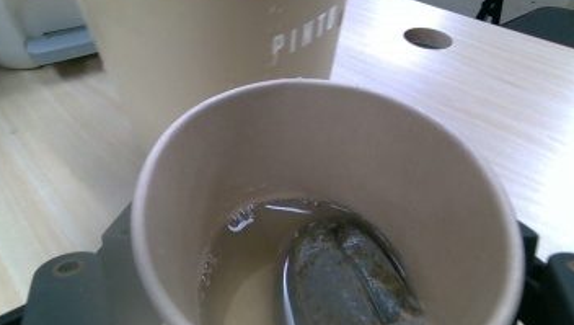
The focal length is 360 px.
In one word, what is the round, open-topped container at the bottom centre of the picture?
Cup
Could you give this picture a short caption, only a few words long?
Dark lump soaking in brownish liquid
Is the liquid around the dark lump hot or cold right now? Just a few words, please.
Can't tell from the photo
How far apart are pixel <494, 165> and the tan paper cup at pixel <328, 154> in real space, point to point, in mm? Leave out the unit.
182
